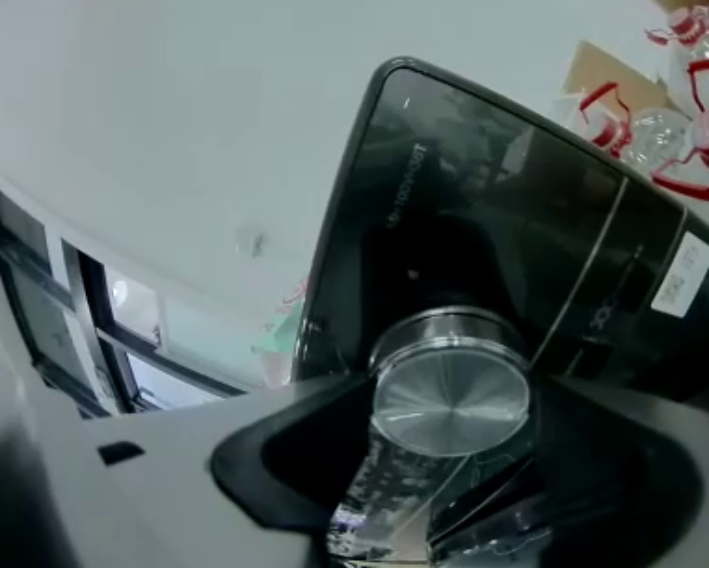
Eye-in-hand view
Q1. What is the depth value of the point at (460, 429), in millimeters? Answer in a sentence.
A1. From the lens, the point at (460, 429) is about 97 mm away.

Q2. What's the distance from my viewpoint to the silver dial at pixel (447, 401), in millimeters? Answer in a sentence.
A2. The silver dial at pixel (447, 401) sits 92 mm from the camera.

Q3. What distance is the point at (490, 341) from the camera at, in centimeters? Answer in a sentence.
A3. The point at (490, 341) sits 8.8 cm from the camera.

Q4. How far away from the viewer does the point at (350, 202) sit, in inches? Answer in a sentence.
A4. The estimated depth of the point at (350, 202) from the camera is 3.5 in.

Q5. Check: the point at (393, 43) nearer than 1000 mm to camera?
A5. Yes

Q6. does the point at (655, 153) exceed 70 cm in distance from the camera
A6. No

